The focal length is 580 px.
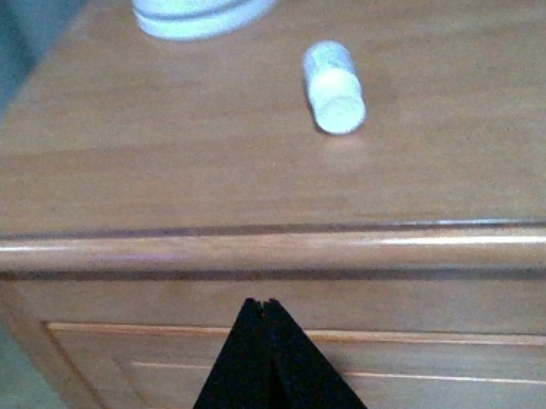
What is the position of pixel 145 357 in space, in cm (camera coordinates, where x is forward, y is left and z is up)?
(39.6, 8.8, -10.6)

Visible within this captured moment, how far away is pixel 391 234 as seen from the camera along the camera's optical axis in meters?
0.267

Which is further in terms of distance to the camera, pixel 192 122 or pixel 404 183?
pixel 192 122

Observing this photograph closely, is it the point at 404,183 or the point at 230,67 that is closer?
the point at 404,183

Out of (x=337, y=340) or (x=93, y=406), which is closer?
(x=337, y=340)

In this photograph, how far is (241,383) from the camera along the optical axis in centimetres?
7.7

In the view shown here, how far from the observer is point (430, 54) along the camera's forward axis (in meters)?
0.367

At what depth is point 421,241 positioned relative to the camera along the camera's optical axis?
10.36 inches

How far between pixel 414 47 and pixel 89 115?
0.724 feet

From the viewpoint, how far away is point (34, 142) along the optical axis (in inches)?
14.79

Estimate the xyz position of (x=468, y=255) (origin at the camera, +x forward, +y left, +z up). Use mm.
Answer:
(262, -84, -22)

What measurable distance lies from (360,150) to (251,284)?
9.3 centimetres

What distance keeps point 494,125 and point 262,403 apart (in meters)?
0.268

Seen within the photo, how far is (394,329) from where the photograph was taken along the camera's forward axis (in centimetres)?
33.4

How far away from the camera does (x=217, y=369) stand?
0.079 meters

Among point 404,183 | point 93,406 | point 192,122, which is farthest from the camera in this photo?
point 93,406

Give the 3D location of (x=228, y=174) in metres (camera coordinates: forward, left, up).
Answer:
(0.315, 0.025, 0.016)

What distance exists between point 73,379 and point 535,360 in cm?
31.6

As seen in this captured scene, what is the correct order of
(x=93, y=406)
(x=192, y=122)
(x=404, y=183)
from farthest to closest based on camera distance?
1. (x=93, y=406)
2. (x=192, y=122)
3. (x=404, y=183)

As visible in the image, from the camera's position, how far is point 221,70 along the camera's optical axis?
0.403 meters

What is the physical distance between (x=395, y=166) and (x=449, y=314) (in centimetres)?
8.5

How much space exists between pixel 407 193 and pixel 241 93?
14.2 centimetres

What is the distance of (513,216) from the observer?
26.1 centimetres
